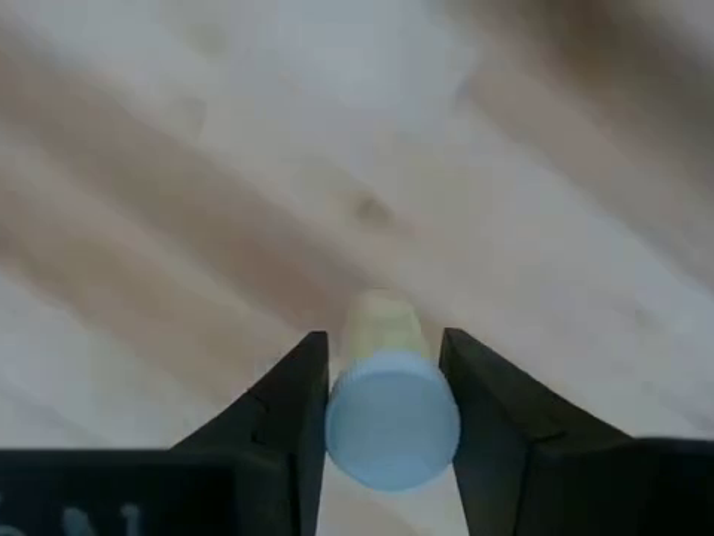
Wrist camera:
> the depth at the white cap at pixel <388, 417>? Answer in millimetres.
Roughly 86 millimetres
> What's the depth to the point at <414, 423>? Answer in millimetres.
Roughly 86 millimetres
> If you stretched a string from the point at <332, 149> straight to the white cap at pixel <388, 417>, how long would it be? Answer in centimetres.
Roughly 11.9 centimetres
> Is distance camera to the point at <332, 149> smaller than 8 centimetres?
No
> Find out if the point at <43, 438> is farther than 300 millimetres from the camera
No
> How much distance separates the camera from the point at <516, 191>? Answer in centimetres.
Roughly 18.8 centimetres
